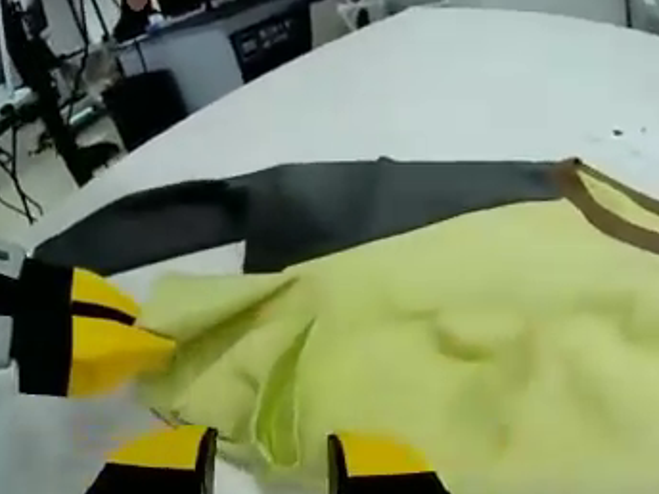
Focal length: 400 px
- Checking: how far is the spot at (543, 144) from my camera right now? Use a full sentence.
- Along the camera's viewing axis, the spot at (543, 144) is 283 mm out.
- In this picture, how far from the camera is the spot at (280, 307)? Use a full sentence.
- The distance from the camera to the spot at (280, 307) comes out to 184 mm.
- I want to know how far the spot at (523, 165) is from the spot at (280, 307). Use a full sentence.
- Measured point to point, the spot at (523, 165) and the spot at (280, 307) are 198 mm apart.
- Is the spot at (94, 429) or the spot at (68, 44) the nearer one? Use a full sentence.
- The nearer to the camera, of the spot at (94, 429) and the spot at (68, 44), is the spot at (94, 429).
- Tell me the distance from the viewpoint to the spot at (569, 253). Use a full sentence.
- By my estimate, the spot at (569, 253) is 192 mm from the camera.
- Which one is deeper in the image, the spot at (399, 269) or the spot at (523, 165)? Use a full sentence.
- Between the spot at (523, 165) and the spot at (399, 269), the greater distance from the camera belongs to the spot at (523, 165).
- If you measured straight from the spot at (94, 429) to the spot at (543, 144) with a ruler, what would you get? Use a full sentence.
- The estimated distance from the spot at (543, 144) to the spot at (94, 429) is 353 mm.
